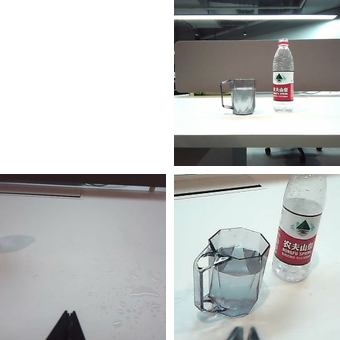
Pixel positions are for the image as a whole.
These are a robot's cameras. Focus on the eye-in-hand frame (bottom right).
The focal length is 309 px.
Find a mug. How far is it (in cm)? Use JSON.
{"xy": [230, 271], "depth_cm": 39.4}
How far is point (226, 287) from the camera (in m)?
0.409
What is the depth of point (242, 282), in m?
0.408
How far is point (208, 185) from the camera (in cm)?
86.3
